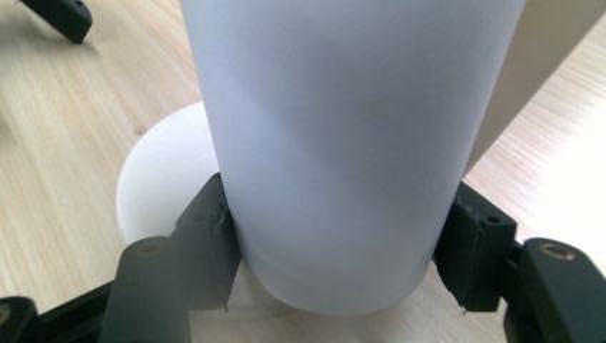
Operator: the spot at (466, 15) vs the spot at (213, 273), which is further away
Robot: the spot at (213, 273)
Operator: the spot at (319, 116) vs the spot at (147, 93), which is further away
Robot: the spot at (147, 93)
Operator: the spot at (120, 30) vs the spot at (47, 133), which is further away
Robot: the spot at (120, 30)
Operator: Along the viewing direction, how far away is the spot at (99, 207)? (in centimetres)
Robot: approximately 13.1 cm
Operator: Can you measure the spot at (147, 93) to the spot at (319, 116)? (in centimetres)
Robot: approximately 16.1 cm
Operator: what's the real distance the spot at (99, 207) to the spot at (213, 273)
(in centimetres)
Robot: approximately 8.6 cm
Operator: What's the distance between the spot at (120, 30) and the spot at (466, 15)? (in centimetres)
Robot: approximately 23.6 cm
